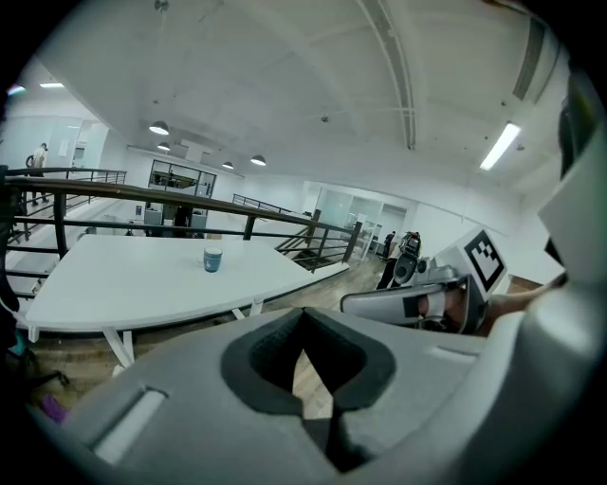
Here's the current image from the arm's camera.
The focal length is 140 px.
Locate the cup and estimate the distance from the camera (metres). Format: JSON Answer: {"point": [211, 259], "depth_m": 0.53}
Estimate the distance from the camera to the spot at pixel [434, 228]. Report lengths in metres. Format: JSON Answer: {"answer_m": 3.45}
